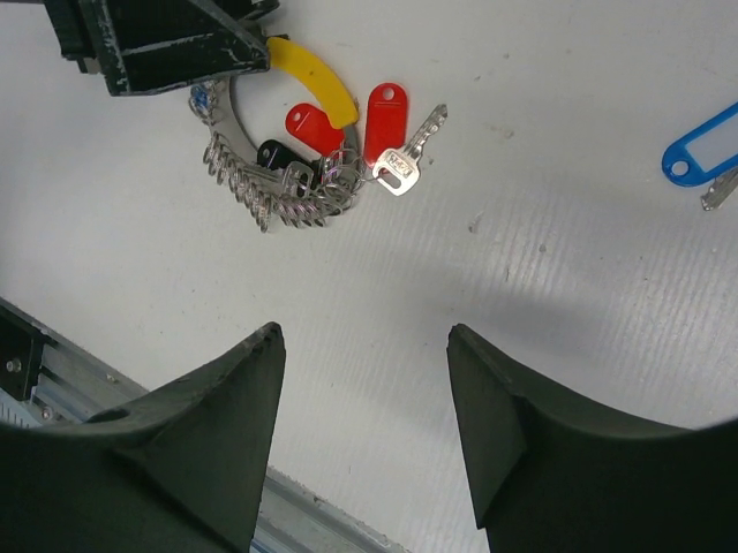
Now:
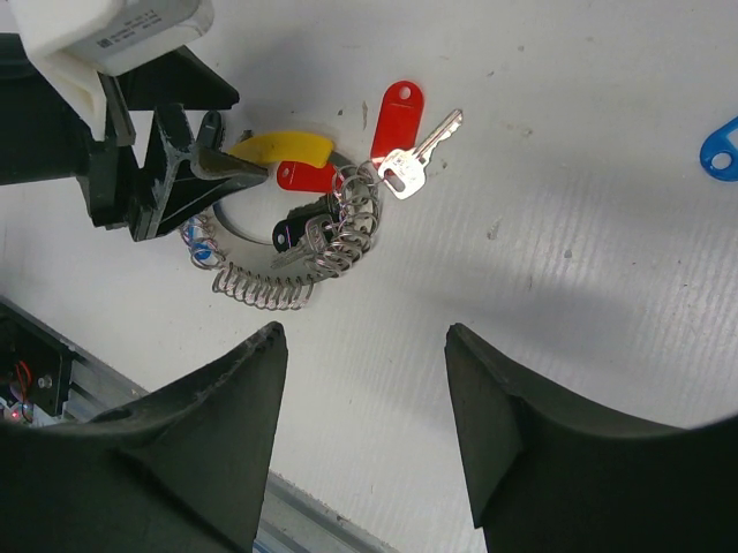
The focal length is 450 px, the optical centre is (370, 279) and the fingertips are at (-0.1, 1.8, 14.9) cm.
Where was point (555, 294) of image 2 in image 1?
[529, 285]
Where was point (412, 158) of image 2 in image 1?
[404, 155]
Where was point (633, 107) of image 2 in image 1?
[605, 116]
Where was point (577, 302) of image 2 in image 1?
[549, 293]
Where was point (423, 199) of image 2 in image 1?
[410, 193]
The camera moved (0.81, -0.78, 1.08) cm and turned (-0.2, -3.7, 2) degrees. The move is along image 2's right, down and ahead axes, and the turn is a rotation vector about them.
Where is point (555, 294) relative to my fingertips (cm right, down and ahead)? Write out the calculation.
Same point in image 1: (529, 285)
Lens distortion: small
Corrected for the turn = (529, 285) rotated by (0.2, 3.7, -2) degrees = (563, 277)
Shift in y = 277 - 294 = -17 px
Pixels from centre = 277 - 279 = -2 px
Depth = (focal length · move down - pixels from centre · move ahead) / shift = (450 · (-0.78) - (-2) · 1.08) / (-17) = (-351 - (-2.16)) / (-17) = -348.84 / (-17) = 20.5 cm
Right of the camera = (x - centre x) · depth / focal length = (555 - 370) · 20.5 / 450 = 8.4 cm
Down from the camera = (y - centre y) · depth / focal length = (294 - 279) · 20.5 / 450 = 0.7 cm
Offset = (right, down, depth) - fingertips = (8.4, 0.7, 20.5) - (-0.1, 1.8, 14.9) = (8.5, -1.1, 5.6) cm
Between the fingers? no
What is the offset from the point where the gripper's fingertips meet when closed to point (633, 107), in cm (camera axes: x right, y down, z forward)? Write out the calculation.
Same point in image 1: (605, 116)
Lens distortion: small
Corrected for the turn = (605, 116) rotated by (0.2, 3.7, -2) degrees = (637, 99)
Shift in y = 99 - 107 = -8 px, too small to triangulate
Depth by eye ≈ 18.6 cm
Right of the camera ≈ 11.0 cm
Down from the camera ≈ -7.2 cm
Offset = (right, down, depth) - fingertips = (11.0, -7.2, 18.6) - (-0.1, 1.8, 14.9) = (11.1, -9.0, 3.7) cm
Between the fingers? no
